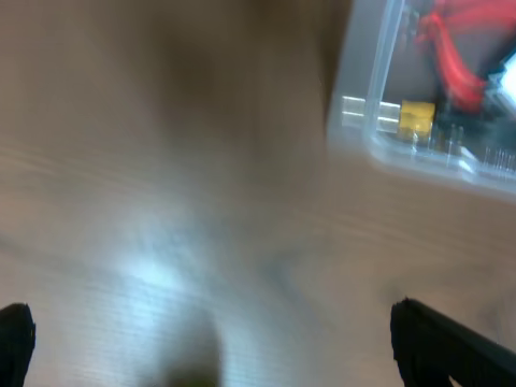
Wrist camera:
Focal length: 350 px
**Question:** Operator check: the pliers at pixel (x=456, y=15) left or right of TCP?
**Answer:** right

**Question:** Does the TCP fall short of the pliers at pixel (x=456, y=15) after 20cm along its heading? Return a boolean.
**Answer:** True

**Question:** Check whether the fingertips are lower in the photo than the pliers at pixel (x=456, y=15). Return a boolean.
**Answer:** True

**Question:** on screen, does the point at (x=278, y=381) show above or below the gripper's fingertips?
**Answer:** Below

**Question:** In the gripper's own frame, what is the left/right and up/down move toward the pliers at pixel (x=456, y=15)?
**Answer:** Right by 19.0cm, up by 7.9cm

